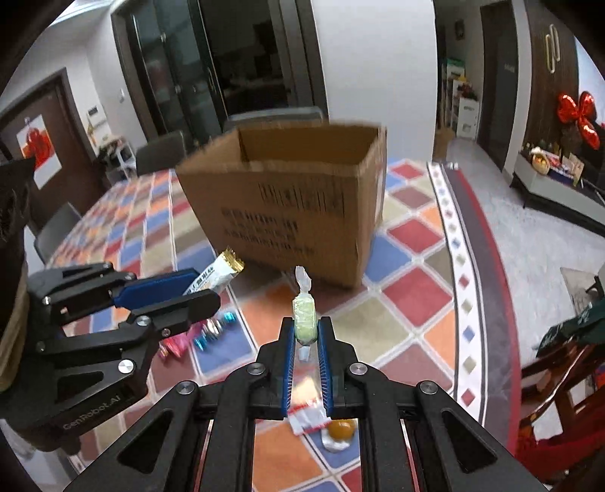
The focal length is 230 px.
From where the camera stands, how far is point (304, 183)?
0.599 feet

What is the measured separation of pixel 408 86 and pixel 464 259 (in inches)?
42.58

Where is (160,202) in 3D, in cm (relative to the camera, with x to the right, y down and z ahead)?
(-39.6, -15.9, 53.4)

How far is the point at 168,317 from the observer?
0.311ft

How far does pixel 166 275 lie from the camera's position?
12.8 centimetres

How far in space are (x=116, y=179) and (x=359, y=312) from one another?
8.164 feet

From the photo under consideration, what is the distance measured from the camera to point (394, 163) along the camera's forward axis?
0.47m

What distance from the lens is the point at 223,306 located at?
28.4cm

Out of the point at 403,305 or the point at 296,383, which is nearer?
the point at 296,383

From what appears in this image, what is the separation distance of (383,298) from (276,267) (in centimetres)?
14.1

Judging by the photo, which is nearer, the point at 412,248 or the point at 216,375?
the point at 216,375

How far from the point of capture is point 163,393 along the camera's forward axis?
208 mm

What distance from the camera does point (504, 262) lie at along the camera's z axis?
104.4cm

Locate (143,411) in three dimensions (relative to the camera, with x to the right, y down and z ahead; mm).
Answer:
(-201, 185, 189)

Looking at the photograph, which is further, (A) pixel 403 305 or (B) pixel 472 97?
(B) pixel 472 97

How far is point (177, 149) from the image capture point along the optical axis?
2.445 ft

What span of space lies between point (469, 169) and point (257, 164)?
2.37 meters

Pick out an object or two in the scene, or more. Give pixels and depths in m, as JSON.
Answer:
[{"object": "cardboard box", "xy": [295, 204], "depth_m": 0.205}, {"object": "pale green twist-wrapped candy", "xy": [304, 314], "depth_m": 0.110}, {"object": "red-and-white packet", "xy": [307, 414], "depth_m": 0.177}, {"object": "coconut candy", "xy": [219, 271], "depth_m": 0.122}, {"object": "orange sweet", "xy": [340, 430], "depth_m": 0.161}]
